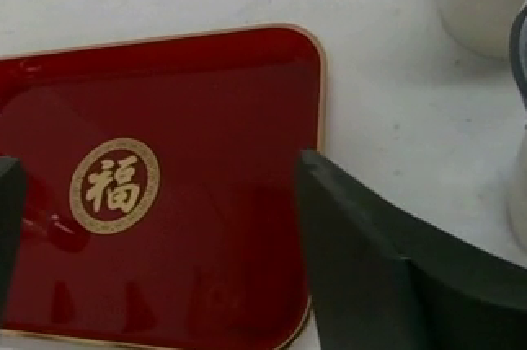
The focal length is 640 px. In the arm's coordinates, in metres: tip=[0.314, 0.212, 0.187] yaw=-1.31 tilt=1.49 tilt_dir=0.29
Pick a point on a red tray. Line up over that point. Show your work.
Red tray: at (155, 148)
Spot straight below the gripper: (331, 331)
Offset right in the image ≈ -0.080 m
Offset up in the image ≈ 0.105 m
Image right, in the arm's axes = (cos(yaw), sin(yaw)) = (cos(-1.31), sin(-1.31)) = (0.258, -0.966)
Image up, in the arm's axes = (-sin(yaw), cos(yaw)) = (0.966, 0.258)
Move = offset right × image right + offset up × image up = -0.080 × (0.258, -0.966) + 0.105 × (0.966, 0.258) = (0.081, 0.104) m
Goal = tip + move = (0.314, 0.212) + (0.081, 0.104) = (0.395, 0.316) m
Length of the move = √(0.081² + 0.104²) = 0.132 m
Lined up already (within 0.02 m)? 0.132 ≥ 0.02, so no
